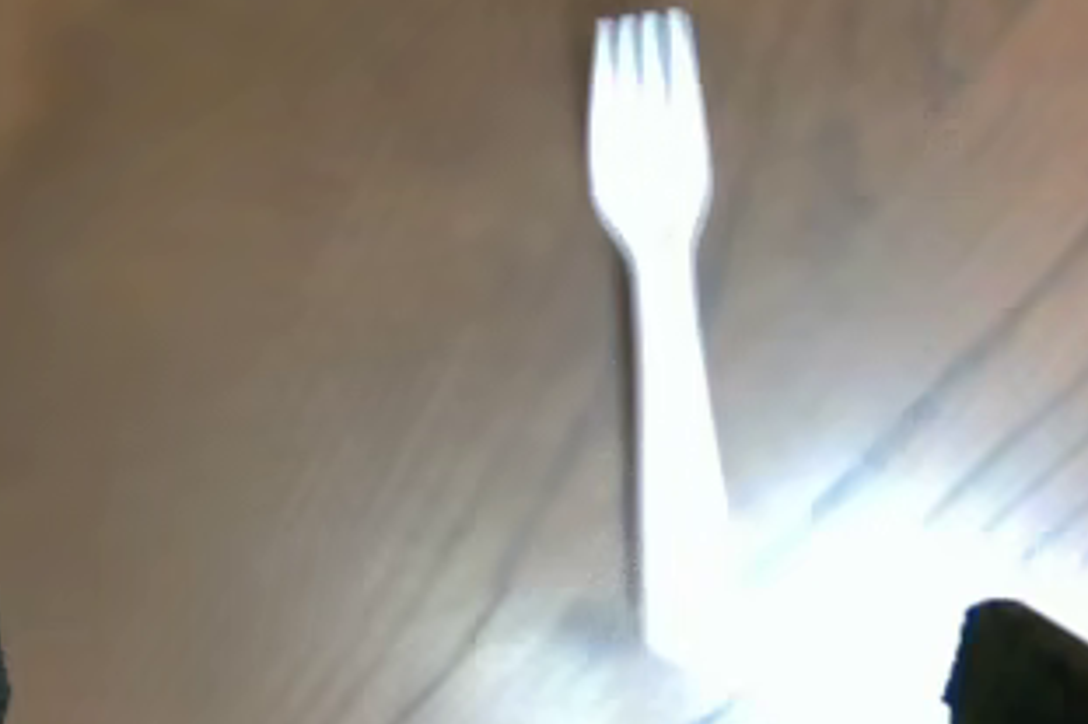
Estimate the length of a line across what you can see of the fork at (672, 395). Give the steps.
Actual size ≈ 16.8 cm
Edges: (635, 17), (699, 664)
Apparent size = √((699 − 635)² + (664 − 17)²) = 650 px
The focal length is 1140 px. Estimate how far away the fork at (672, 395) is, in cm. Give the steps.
Depth = focal length × actual size / apparent size = 1140 × 16.8 / 650 = 29.5 cm
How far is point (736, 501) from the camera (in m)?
0.289
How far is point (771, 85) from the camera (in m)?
0.269
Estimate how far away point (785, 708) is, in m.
0.301
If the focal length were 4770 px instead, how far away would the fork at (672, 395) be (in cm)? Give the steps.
Depth = focal length × actual size / apparent size = 4770 × 16.8 / 650 = 123.3 cm
